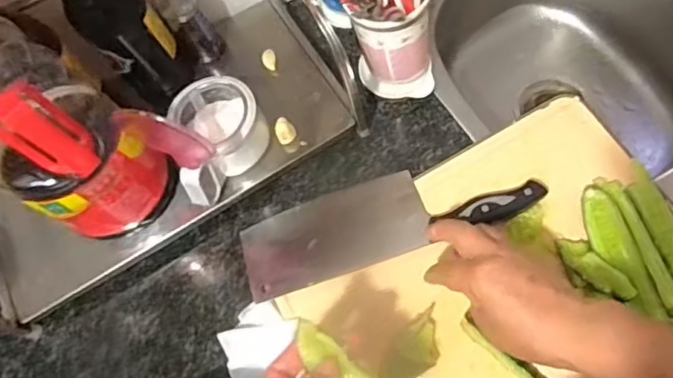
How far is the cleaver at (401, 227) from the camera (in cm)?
58.5
